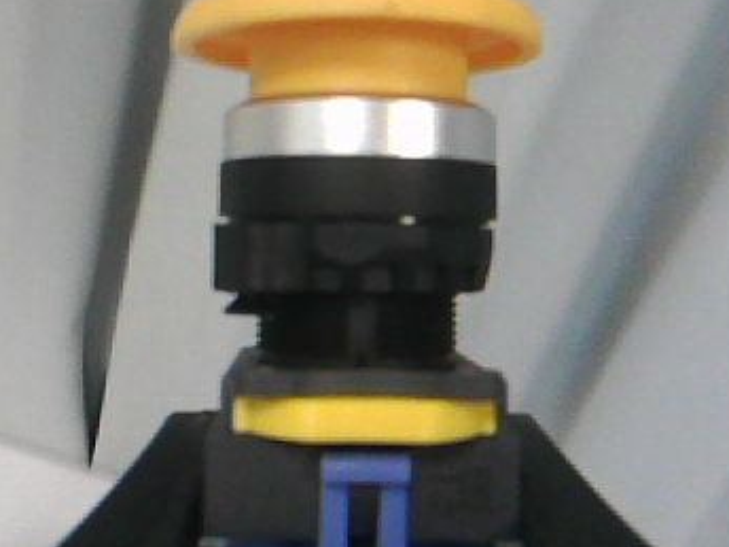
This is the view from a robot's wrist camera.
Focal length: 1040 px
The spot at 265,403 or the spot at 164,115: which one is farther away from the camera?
spot at 164,115
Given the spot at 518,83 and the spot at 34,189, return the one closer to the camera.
spot at 518,83
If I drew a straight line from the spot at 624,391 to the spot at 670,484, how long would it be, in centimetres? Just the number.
5.9
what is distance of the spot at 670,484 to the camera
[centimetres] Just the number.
52.5
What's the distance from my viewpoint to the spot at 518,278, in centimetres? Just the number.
49.0
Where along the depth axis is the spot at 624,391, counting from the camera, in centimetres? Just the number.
50.4
